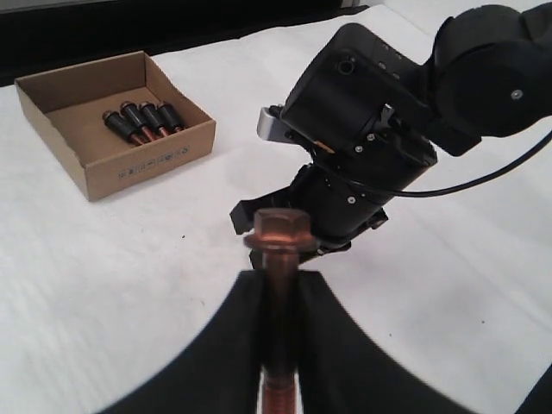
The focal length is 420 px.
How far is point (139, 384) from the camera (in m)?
0.339
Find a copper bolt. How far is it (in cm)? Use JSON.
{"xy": [282, 235], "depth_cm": 10.6}
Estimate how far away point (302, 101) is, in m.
0.253
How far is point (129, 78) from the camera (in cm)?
52.5
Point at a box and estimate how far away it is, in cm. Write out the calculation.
Location: (65, 99)
Edge pixels: (46, 143), (178, 91)
Size in the image = sqrt((178 - 46)^2 + (143 - 91)^2) = 142 px
Real size ≈ 15.3 cm
Distance from the camera = focal length * real size / size in the image = 420 * 15.3 / 142 = 45.3 cm
